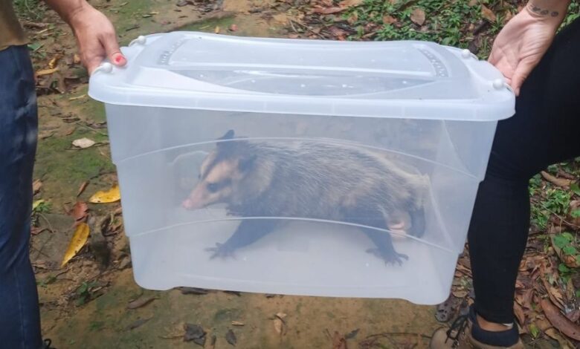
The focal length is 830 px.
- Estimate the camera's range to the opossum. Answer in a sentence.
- From the viewpoint of this photo, the opossum is 1.22 m away.
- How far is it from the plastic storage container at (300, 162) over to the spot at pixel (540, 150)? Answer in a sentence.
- The segment joining the plastic storage container at (300, 162) and the spot at pixel (540, 150) has a length of 0.34 m.
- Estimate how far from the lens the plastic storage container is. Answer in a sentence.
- From the lens, the plastic storage container is about 1.21 m away.
